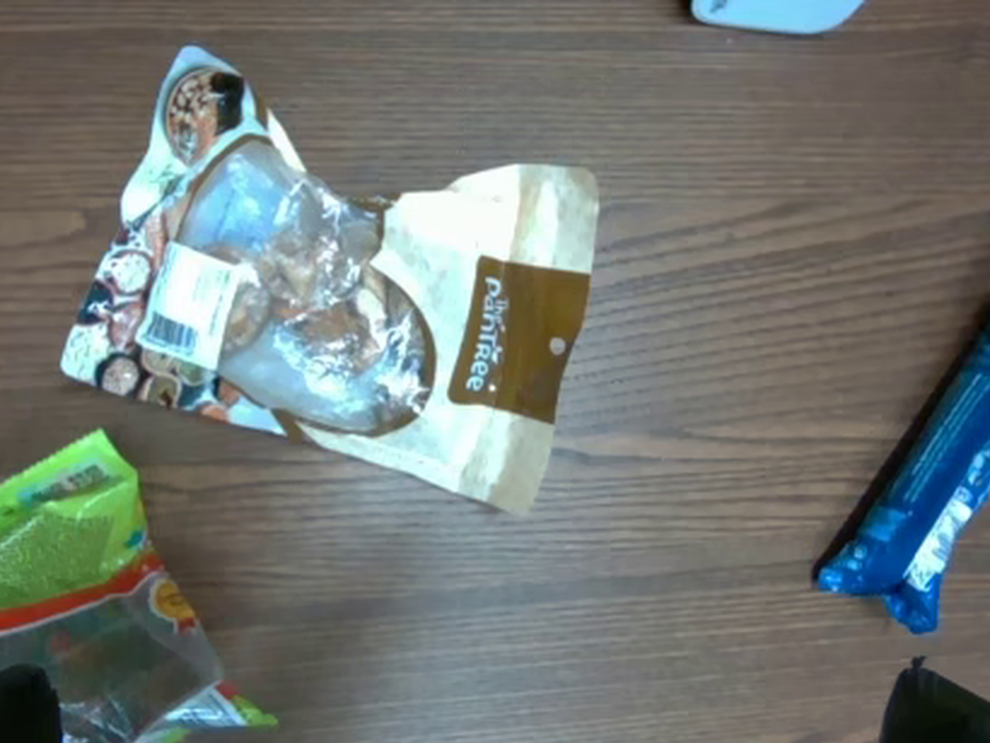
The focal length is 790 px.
The straight-line distance between the gripper tips and the white barcode label at (184, 314) is 287 mm.
Seen from the wrist camera, the packet at (346, 324) is offset from the fingertips by 51 mm to the left.
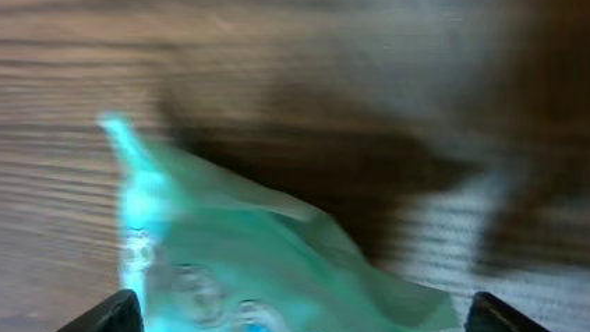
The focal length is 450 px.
The straight-line distance between the gripper tips and the snack bag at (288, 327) is 5 mm.
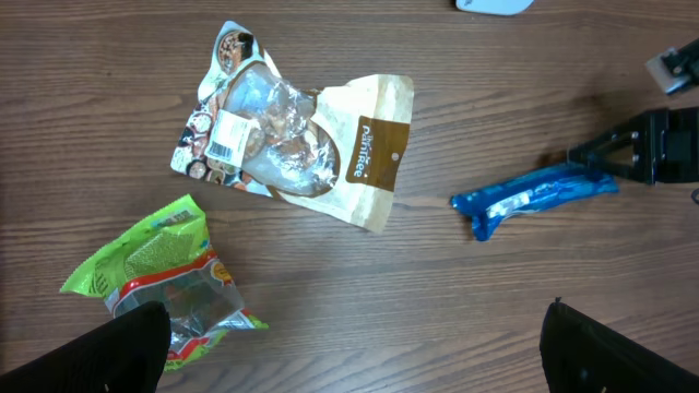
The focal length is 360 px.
The straight-line distance between the gripper tips and the white barcode label at (226, 142) is 287 mm.
